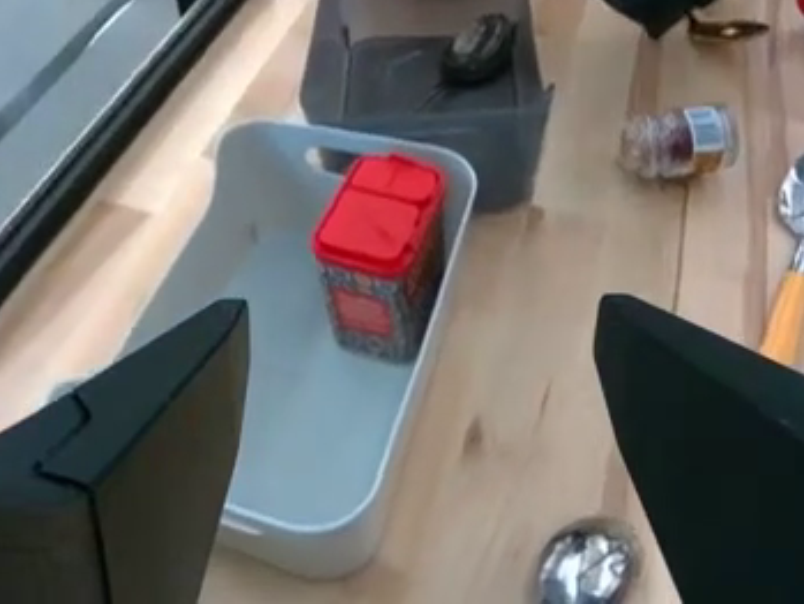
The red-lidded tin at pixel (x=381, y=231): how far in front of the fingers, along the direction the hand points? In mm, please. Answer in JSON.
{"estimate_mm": 210}

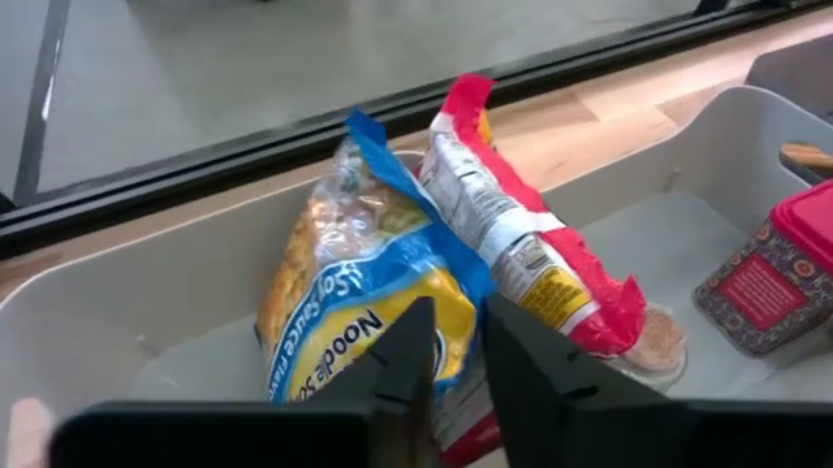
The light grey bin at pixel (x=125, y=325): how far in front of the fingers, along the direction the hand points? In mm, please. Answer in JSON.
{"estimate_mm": 95}

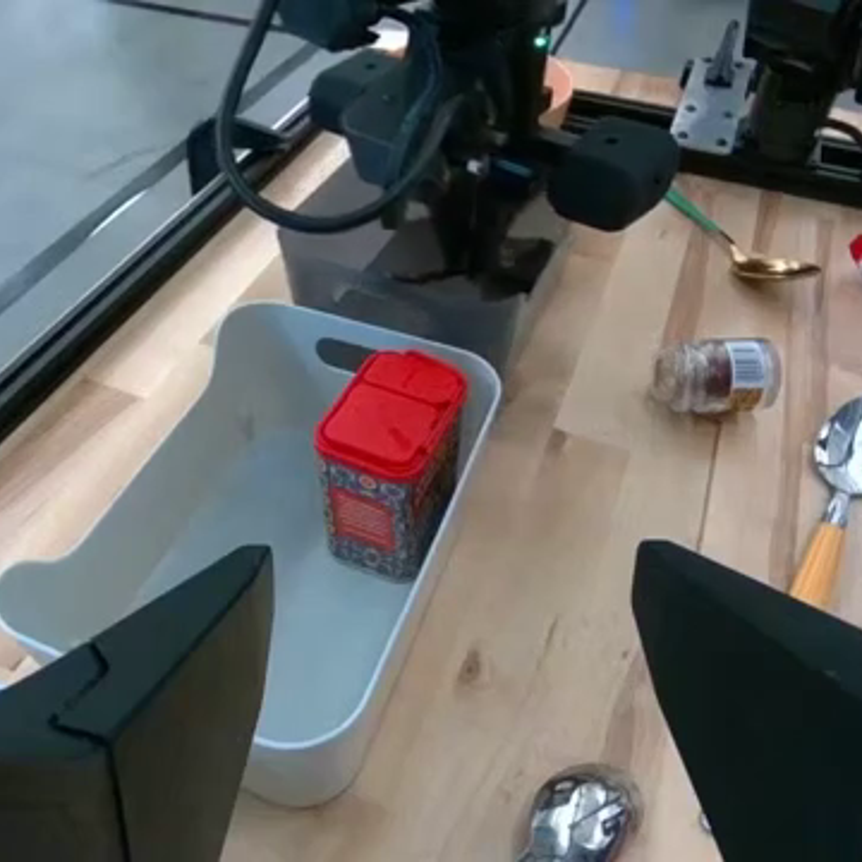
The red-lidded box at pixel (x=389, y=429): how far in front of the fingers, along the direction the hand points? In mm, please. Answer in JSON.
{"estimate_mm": 199}

